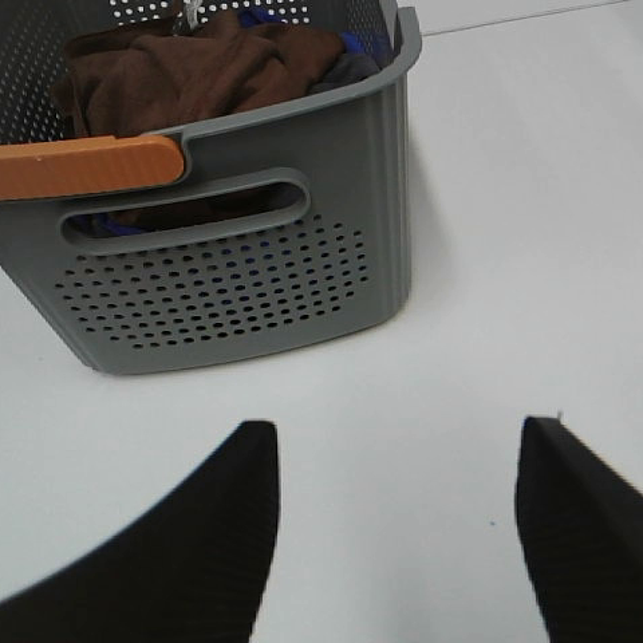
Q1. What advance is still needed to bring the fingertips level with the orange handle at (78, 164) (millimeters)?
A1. That'd be 191 mm.

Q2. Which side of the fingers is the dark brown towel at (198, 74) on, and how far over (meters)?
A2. For the dark brown towel at (198, 74): 0.118 m left.

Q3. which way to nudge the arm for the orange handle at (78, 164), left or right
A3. My answer: left.

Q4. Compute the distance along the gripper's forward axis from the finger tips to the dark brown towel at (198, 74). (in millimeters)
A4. The dark brown towel at (198, 74) is 338 mm ahead.

